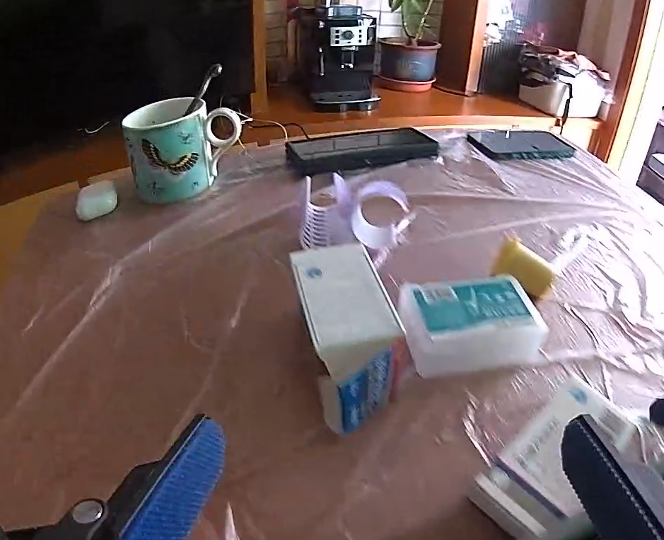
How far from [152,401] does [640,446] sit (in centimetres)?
28.5

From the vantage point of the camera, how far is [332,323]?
212 mm

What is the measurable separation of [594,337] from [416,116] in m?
1.273

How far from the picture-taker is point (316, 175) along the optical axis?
42.5 cm

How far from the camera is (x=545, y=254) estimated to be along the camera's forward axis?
330 millimetres

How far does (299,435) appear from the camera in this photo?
8.32 inches

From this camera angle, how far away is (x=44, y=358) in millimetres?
250

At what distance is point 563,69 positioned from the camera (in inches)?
53.72

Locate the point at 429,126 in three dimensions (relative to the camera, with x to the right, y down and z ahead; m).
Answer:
(0.331, -0.512, 1.451)

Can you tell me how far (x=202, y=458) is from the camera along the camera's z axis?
0.327 feet

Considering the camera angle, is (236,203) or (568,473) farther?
(236,203)

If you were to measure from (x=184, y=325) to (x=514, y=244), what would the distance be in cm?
22.8

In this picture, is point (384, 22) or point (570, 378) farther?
point (384, 22)

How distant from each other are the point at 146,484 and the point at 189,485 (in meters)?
0.014

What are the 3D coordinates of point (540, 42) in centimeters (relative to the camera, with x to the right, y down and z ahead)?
(88.5, -104.3, 159.1)

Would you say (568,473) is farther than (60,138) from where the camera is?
No

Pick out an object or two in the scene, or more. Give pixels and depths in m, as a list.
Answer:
- teal butterfly mug (172, 148): 0.364 m
- small white earbud case (95, 198): 0.383 m

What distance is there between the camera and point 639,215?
39.0cm
